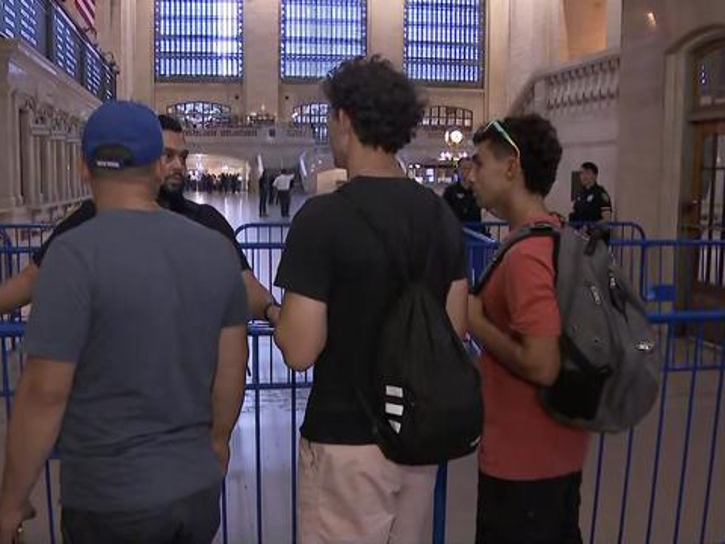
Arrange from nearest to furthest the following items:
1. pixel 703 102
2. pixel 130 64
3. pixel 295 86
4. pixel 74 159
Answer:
pixel 703 102 < pixel 74 159 < pixel 130 64 < pixel 295 86

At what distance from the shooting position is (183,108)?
71208mm

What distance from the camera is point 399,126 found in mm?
2493

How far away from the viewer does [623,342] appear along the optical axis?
9.02 feet

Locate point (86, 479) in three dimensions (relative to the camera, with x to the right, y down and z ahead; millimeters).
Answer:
(-676, 510, 2114)

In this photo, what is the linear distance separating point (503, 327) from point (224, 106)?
7000 centimetres

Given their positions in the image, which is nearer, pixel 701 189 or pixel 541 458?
pixel 541 458

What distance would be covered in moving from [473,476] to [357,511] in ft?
10.9

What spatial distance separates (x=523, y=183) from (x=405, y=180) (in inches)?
23.7

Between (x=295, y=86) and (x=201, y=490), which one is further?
(x=295, y=86)

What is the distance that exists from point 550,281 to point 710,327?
7.63m

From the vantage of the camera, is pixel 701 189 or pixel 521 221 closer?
pixel 521 221

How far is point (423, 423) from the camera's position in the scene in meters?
2.36

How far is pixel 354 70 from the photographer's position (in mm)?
2463

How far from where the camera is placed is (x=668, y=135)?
34.6 feet

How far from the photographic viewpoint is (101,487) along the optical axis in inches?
82.6

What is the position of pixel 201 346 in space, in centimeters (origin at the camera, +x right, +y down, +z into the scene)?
(-41, 19, 219)

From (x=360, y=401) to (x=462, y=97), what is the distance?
2831 inches

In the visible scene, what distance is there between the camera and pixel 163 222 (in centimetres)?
212

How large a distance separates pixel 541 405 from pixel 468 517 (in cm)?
245

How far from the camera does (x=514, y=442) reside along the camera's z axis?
9.28 ft

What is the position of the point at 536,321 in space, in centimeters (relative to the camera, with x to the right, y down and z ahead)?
(52, 15, 264)

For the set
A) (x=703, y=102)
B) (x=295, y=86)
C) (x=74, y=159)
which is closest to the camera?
(x=703, y=102)
